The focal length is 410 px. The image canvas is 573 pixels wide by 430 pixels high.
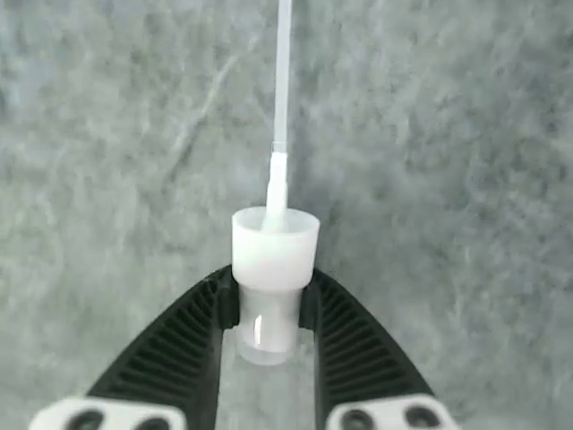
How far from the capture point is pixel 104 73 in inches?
4.18

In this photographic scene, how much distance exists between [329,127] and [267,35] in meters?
0.029

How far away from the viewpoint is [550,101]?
0.359 feet

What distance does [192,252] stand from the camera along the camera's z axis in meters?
0.120

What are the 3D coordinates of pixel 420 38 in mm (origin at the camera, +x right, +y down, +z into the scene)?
(36, -45, 105)

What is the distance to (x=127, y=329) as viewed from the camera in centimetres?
12.8

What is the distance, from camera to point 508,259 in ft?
0.402

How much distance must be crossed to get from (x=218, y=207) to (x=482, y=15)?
8.6 centimetres

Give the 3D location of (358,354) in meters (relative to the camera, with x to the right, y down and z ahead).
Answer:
(0.018, 0.032, 0.093)

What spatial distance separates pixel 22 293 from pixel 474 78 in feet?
0.474

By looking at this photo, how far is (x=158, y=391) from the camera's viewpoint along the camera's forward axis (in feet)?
0.269

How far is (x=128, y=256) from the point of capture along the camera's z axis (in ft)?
0.396

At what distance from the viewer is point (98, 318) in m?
0.127

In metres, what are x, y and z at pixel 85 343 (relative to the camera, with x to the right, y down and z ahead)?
(-0.063, 0.041, 0.130)

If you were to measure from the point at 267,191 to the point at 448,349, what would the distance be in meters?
0.078

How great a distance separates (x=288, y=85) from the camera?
4.25 inches

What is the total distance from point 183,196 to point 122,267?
0.097ft

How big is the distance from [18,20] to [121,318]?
87 mm
